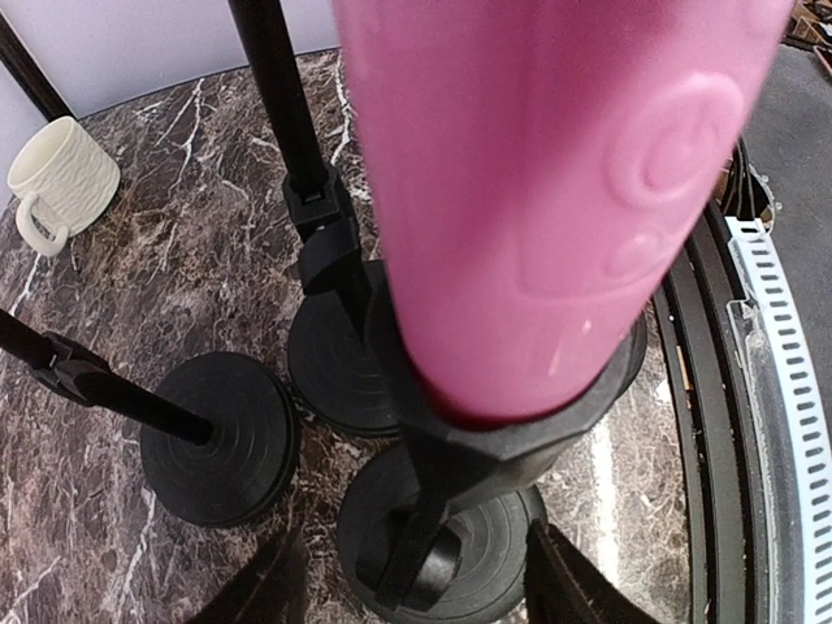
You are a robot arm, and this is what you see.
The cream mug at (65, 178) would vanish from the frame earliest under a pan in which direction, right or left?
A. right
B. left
A.
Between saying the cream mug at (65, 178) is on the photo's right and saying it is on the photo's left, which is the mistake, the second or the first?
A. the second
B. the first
B.
